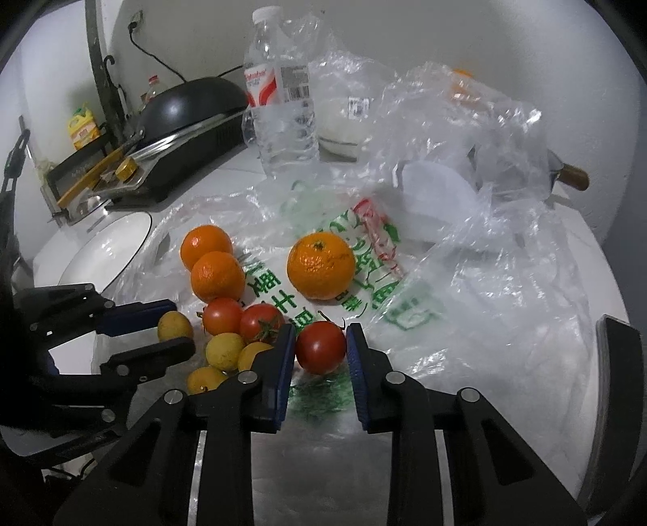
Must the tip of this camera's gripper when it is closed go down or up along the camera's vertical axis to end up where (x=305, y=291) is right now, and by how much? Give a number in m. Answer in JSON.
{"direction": "up", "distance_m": 0.019}

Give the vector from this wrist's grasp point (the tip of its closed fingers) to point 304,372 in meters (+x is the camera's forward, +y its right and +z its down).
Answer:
(0.004, -0.010, 0.025)

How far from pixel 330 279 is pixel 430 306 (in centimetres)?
6.6

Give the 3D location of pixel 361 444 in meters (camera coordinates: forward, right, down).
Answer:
(0.097, 0.020, 0.088)

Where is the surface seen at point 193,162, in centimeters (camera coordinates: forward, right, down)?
(39.2, -23.4, -18.9)

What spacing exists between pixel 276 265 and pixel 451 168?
0.153 m

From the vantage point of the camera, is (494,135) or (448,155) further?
(448,155)

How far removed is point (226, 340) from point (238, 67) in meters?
0.710

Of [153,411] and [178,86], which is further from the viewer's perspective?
[178,86]

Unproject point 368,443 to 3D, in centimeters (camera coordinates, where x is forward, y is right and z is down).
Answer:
(9.6, 2.4, 8.7)

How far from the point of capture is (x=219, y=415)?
58mm

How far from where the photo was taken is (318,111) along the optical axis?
1.005 ft

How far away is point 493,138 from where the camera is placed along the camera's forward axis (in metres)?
0.113

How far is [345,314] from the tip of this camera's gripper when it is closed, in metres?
0.034

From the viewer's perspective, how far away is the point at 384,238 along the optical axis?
0.173m

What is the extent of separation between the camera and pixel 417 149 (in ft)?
0.494

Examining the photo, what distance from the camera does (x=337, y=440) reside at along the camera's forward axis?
101 millimetres

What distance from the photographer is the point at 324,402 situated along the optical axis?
0.118m

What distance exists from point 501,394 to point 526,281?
0.075m

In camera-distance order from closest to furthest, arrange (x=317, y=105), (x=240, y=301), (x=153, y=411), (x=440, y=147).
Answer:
(x=153, y=411)
(x=440, y=147)
(x=240, y=301)
(x=317, y=105)

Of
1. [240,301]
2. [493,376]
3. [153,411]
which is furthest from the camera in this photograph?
[240,301]

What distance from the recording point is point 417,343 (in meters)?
0.131

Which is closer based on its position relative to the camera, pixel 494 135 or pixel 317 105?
pixel 494 135

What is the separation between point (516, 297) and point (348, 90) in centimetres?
31.6

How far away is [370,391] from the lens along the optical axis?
0.244ft

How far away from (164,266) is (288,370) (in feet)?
0.536

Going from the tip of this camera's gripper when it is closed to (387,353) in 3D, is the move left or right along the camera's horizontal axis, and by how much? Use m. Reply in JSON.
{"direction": "right", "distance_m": 0.037}
